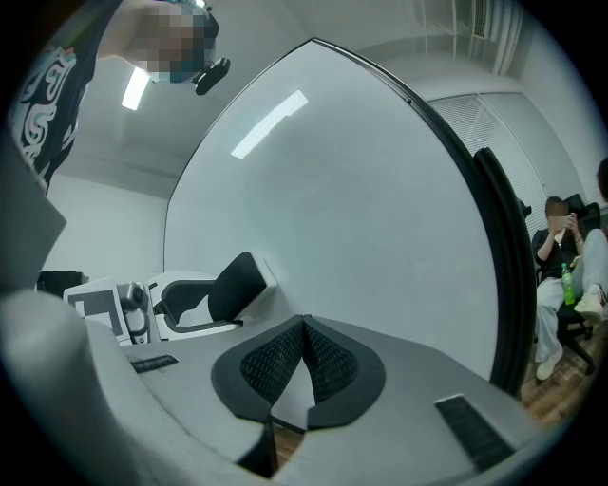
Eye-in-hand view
Camera-to-pixel [194, 199] range (inches)? 14.5
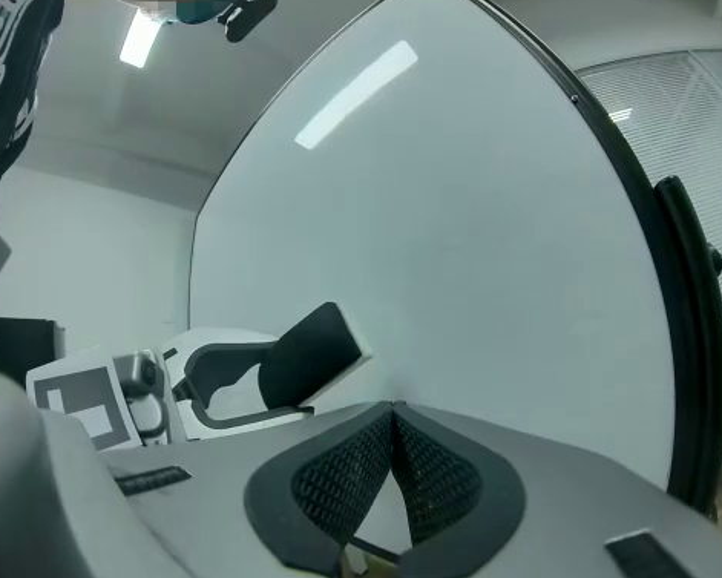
Camera-to-pixel [419, 232] range (inches)? 7.3
